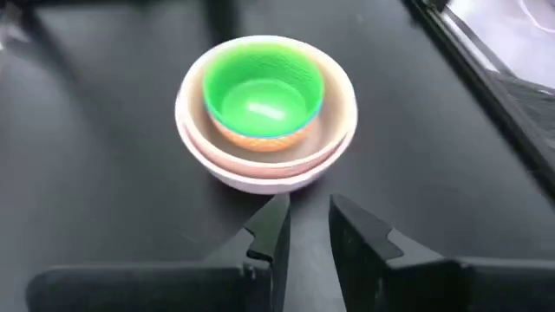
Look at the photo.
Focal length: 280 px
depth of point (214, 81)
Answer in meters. About 0.296 m.
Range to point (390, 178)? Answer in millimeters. About 338 mm.
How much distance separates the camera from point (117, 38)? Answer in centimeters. About 46.0 cm.
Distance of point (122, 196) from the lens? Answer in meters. About 0.313 m.
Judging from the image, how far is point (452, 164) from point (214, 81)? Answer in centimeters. About 30.4 cm.
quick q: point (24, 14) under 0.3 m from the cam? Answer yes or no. No.
